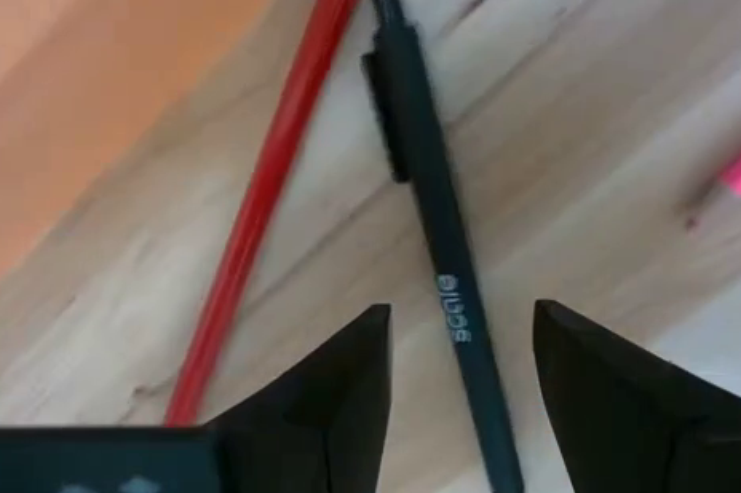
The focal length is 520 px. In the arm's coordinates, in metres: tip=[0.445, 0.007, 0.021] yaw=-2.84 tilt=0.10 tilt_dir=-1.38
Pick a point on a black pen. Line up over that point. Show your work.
Black pen: pixel (444, 246)
Spot straight below the gripper: (453, 294)
Gap right in the picture ≈ -0.002 m
Gap up in the picture ≈ 0.012 m
Picture right, in the arm's axes = (cos(yaw), sin(yaw)) = (cos(-2.84), sin(-2.84)) = (-0.955, -0.297)
Picture up, in the arm's axes = (-sin(yaw), cos(yaw)) = (0.297, -0.955)
Move = gap right × picture right + gap up × picture up = -0.002 × (-0.955, -0.297) + 0.012 × (0.297, -0.955) = (0.005, -0.011) m
New position = tip + move = (0.445, 0.007) + (0.005, -0.011) = (0.450, -0.004) m
Length of the move = √(0.005² + (-0.011)²) = 0.012 m
Already lined up (within 0.02 m)? 0.012 < 0.02, so yes
